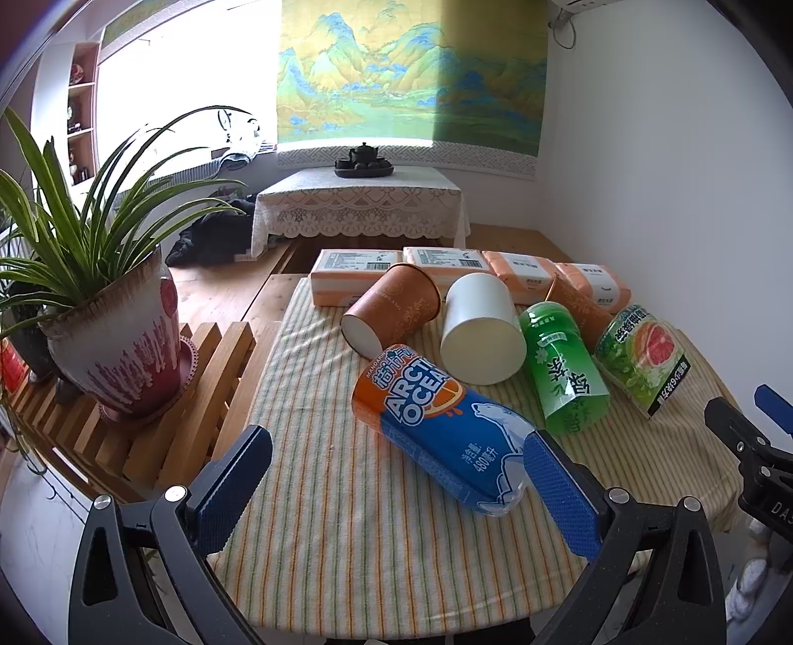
(1) The brown paper cup at (392, 310), length end to end, in centimetres?
Solution: 10 centimetres.
(2) Could you figure out which of the blue Arctic Ocean bottle-cup and the grapefruit-label cup at (644, 356) is farther away?
Solution: The grapefruit-label cup.
(3) What is the depth value of the white paper cup at (481, 330), in centimetres?
Solution: 24 centimetres.
(4) Of the green cup at (564, 372) and the brown paper cup at (392, 310), which lies nearer to the camera?
Solution: The green cup.
(5) I'm about to grab the brown paper cup at (392, 310). How wide is it, in centimetres?
Solution: 6 centimetres.
(6) i need the depth for the slatted wooden rack
(Unit: centimetres)
Solution: 24 centimetres.
